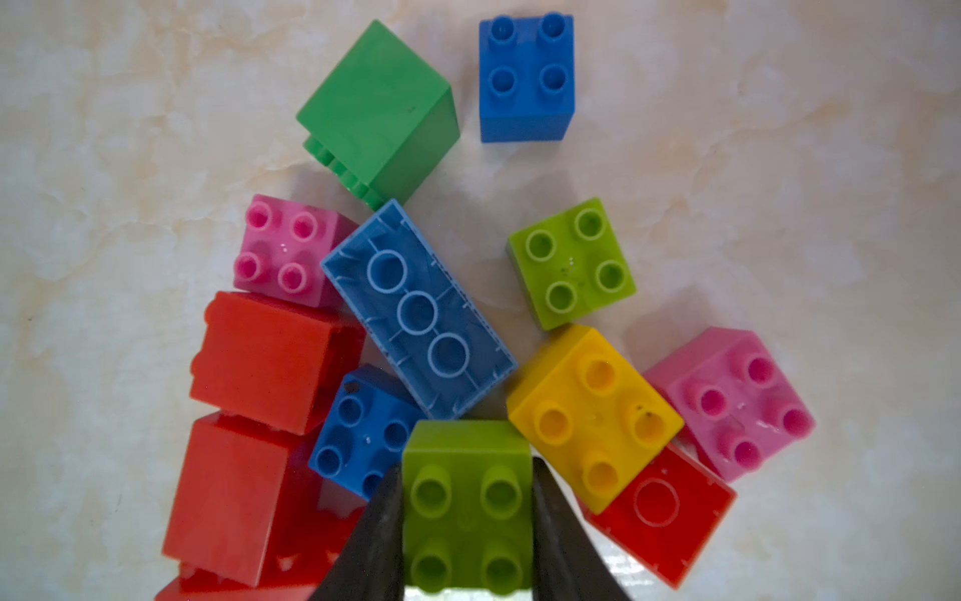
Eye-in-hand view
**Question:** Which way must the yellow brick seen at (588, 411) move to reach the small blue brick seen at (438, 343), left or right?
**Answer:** left

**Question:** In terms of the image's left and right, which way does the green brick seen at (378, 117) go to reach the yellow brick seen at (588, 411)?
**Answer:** right

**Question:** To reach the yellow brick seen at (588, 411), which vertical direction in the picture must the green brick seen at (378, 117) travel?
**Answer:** down

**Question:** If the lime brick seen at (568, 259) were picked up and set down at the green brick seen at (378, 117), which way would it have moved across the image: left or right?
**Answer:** left

